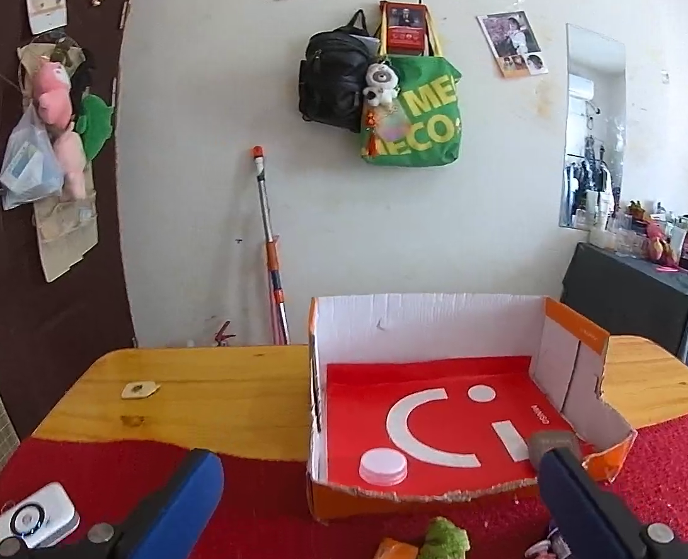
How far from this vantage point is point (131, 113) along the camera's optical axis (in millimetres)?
1275

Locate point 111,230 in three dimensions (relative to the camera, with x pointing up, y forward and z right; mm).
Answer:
(226, 1340, -925)

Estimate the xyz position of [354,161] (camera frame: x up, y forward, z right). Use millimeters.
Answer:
(416, 1311, 30)

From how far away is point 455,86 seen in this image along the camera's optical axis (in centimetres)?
110.3

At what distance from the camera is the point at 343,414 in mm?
380

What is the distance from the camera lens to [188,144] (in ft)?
4.30

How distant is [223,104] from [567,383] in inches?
53.69

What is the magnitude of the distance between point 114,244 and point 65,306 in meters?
0.39

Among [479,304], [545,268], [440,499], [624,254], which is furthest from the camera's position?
[545,268]

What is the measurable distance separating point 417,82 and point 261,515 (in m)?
1.19

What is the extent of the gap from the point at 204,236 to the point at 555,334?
1.29 metres

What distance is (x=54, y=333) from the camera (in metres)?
0.98

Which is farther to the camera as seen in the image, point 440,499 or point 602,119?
point 602,119

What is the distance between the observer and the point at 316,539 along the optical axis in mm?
231

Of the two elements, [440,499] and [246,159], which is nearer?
[440,499]

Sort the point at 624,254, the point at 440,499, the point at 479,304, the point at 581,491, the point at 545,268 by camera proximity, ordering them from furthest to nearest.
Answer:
the point at 545,268, the point at 624,254, the point at 479,304, the point at 440,499, the point at 581,491

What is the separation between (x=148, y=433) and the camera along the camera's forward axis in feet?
1.15

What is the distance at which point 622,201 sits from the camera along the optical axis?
50.14 inches

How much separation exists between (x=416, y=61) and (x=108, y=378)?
1157 mm

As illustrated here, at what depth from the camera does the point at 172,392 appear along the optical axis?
432 mm

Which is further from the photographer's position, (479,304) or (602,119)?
(602,119)

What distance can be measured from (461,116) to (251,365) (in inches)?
45.32

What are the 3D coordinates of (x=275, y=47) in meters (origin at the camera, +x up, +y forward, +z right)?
(0.845, 1.203, -0.260)
